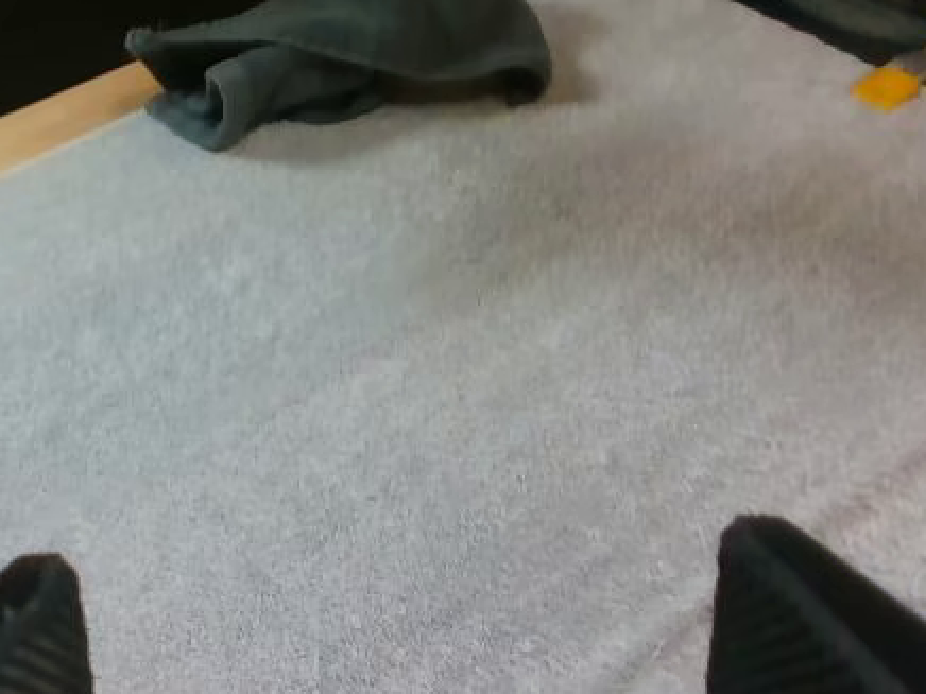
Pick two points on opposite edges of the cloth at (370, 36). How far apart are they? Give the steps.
True span ≈ 22.5 cm
Edges: (153, 72), (531, 11)
Apparent span = √((531 − 153)² + (72 − 11)²) = 383 px
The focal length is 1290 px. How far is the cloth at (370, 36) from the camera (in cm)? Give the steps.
Distance from the camera = focal length × true span / apparent span = 1290 × 22.5 / 383 = 75.8 cm
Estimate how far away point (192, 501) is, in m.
0.529
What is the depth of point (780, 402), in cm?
56.1
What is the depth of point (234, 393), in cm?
57.3
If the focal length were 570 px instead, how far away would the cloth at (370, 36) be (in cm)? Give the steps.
Distance from the camera = focal length × true span / apparent span = 570 × 22.5 / 383 = 33.5 cm
